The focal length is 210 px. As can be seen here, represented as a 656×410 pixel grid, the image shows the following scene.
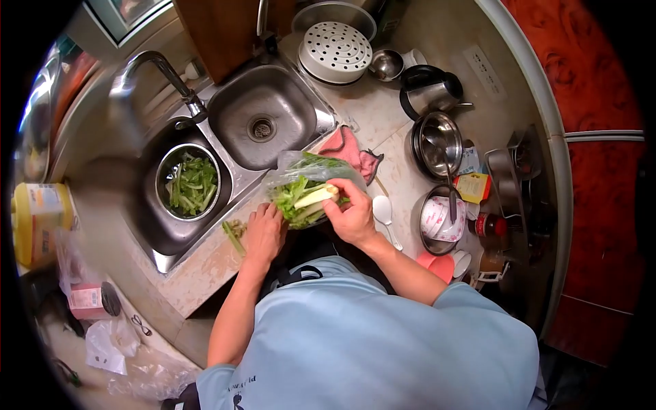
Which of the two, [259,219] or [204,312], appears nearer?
[259,219]

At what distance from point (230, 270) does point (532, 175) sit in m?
0.94

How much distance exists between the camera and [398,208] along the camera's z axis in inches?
25.80

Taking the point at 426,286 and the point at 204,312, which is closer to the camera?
the point at 426,286

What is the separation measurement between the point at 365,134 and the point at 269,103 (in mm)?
369

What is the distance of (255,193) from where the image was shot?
1.745ft

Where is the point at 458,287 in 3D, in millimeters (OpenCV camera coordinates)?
(222, 146, 301)

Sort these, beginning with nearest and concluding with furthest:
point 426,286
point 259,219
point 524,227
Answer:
point 426,286 → point 259,219 → point 524,227

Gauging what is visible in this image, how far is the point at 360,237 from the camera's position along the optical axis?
0.35 m

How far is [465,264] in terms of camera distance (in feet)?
2.16

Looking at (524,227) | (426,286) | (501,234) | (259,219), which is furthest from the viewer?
(501,234)

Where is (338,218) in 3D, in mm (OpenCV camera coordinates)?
(10, 23, 340)

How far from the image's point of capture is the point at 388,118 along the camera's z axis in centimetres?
63.2

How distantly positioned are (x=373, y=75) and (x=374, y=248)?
588 millimetres

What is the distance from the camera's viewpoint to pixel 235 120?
66.4 centimetres

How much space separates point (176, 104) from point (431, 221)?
865mm

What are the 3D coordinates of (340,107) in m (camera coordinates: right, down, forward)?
(0.024, -0.303, 0.605)

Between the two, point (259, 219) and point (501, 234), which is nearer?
point (259, 219)

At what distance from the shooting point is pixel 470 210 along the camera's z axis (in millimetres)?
685

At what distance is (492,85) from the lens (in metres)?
0.41

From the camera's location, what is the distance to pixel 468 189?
63.3 centimetres

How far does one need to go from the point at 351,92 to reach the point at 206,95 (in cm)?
46.9

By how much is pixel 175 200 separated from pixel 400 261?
0.74 m
